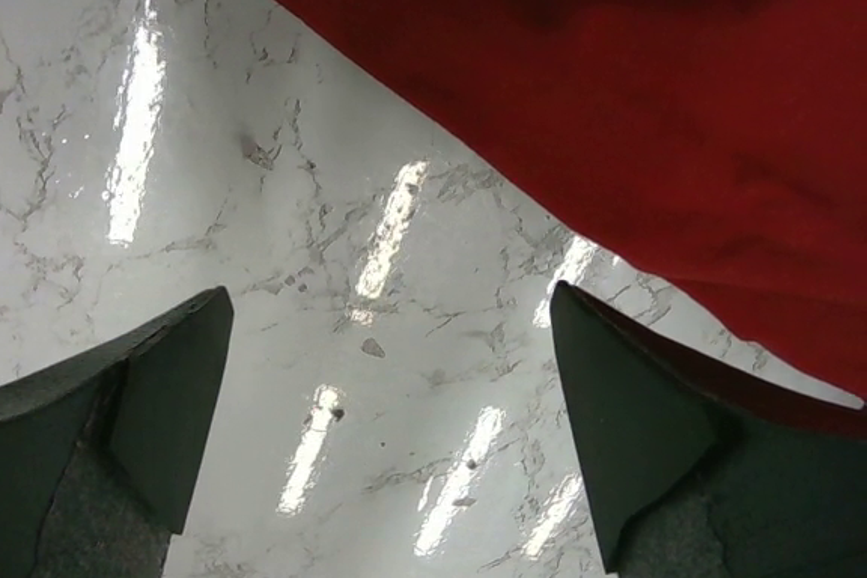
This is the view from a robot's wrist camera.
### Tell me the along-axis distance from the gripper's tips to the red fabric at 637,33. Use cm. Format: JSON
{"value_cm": 7.9}

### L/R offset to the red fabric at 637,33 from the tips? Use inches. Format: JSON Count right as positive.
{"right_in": 3.0}

